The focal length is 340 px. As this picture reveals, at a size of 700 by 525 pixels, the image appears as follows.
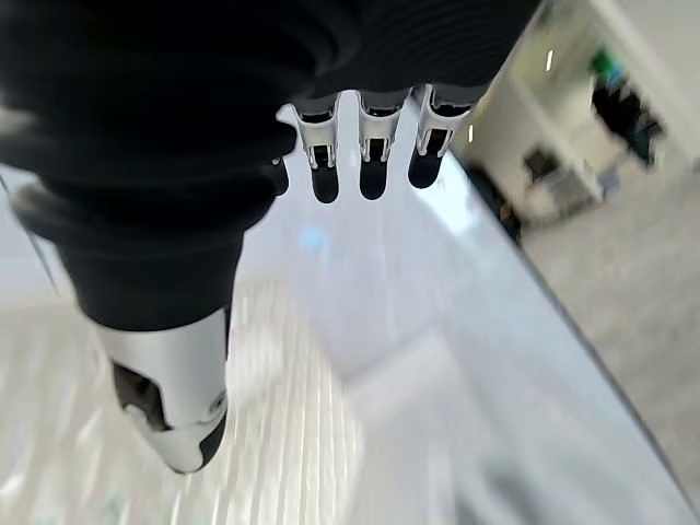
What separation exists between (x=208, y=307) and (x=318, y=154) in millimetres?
133

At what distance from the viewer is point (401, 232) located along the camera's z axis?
1.722 feet

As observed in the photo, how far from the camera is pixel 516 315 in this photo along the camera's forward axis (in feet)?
1.623

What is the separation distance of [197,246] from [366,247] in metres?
0.472

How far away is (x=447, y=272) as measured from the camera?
511 mm

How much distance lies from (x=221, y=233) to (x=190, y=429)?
0.201 ft

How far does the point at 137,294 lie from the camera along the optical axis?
66 mm

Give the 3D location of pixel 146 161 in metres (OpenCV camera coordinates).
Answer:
(-0.026, -0.016, 0.048)

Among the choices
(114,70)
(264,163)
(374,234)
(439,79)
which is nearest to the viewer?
(114,70)

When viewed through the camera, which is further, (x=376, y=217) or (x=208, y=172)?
(x=376, y=217)

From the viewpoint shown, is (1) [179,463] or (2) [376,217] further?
(2) [376,217]

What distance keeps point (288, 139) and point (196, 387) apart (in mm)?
63

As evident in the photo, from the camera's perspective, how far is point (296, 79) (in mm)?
62

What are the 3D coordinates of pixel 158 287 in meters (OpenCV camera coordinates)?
(-0.033, 0.002, 0.066)

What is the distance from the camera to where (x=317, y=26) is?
0.200ft

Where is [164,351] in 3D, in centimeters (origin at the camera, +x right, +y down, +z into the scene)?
(-3.7, 1.6, 7.6)

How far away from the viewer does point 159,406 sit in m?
0.088

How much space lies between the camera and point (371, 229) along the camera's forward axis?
52.9cm

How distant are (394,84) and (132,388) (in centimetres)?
10.5

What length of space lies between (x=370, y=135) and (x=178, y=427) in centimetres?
14.1

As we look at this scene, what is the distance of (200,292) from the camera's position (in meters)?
0.071

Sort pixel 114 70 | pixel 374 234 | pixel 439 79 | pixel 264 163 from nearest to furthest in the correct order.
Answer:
pixel 114 70 < pixel 264 163 < pixel 439 79 < pixel 374 234

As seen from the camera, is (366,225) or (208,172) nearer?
(208,172)
